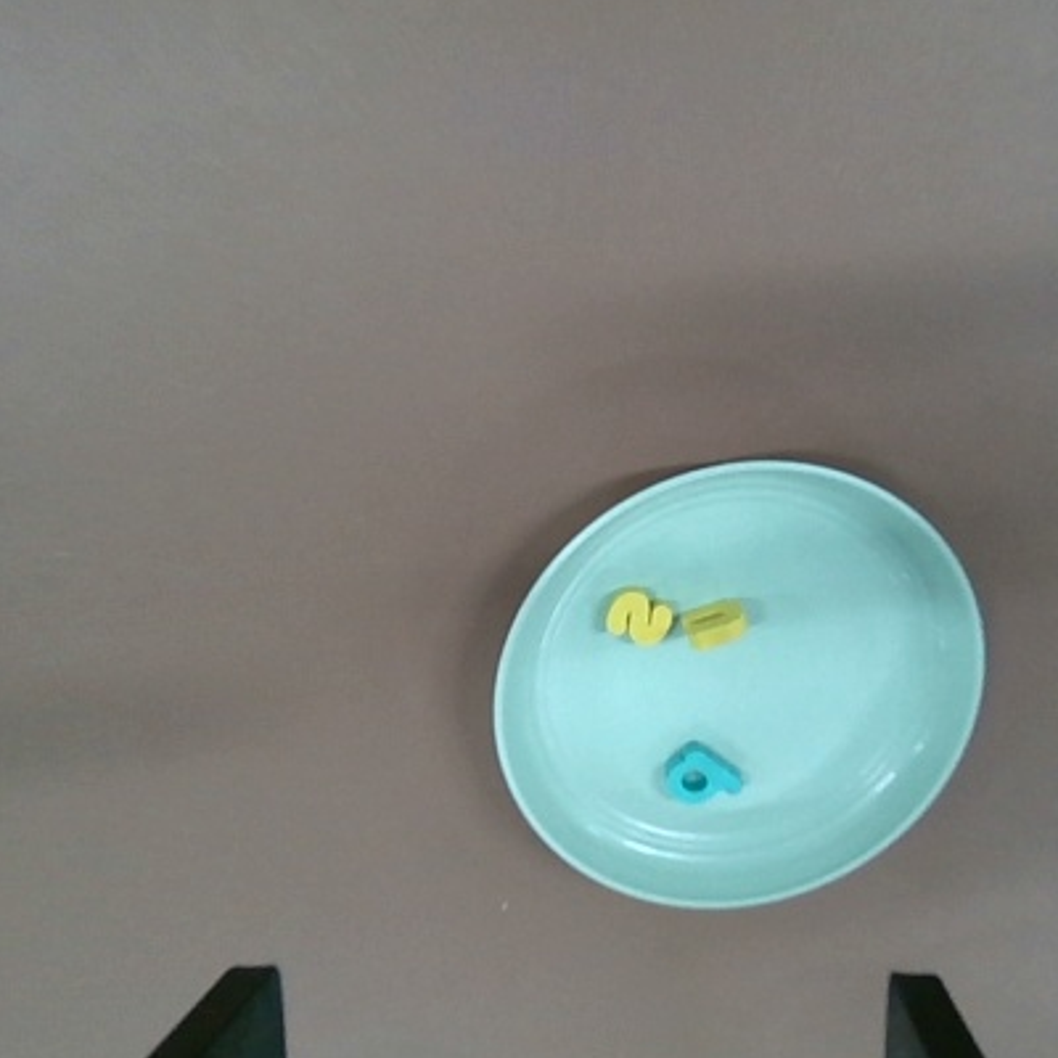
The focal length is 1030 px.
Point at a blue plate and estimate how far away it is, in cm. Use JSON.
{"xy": [823, 723], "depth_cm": 44.3}
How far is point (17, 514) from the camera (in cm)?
36.4
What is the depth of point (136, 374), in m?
0.351
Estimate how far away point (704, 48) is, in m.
0.337
